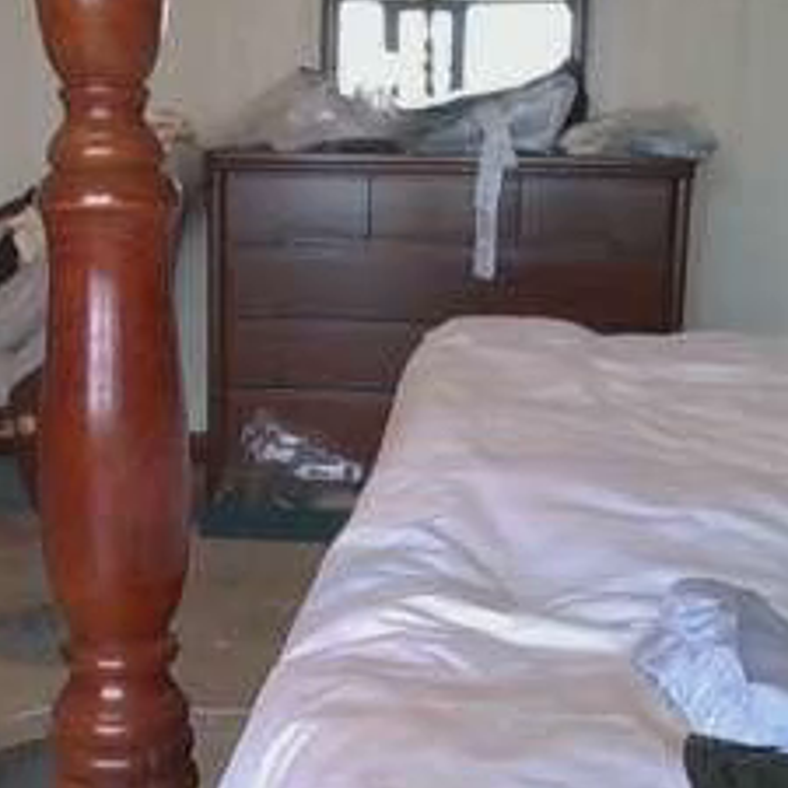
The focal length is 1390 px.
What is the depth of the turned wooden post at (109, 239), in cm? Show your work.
Real size ≈ 7.9 cm
Edges: (48, 242), (177, 236)
Apparent size = √((177 − 48)² + (242 − 236)²) = 129 px
Depth = focal length × real size ÷ apparent size = 1390 × 7.9 ÷ 129 = 85.1 cm
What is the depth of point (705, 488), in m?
0.937
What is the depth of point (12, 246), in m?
3.593
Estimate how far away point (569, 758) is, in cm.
51.3
